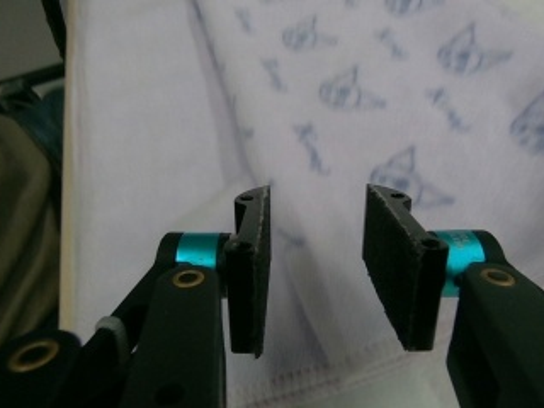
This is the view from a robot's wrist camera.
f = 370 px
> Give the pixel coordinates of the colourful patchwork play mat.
Not in frame.
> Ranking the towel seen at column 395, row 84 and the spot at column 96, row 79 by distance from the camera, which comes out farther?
The spot at column 96, row 79.
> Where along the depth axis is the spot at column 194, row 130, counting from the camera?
Approx. 19.2 centimetres.
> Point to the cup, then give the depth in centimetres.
Cup not visible.
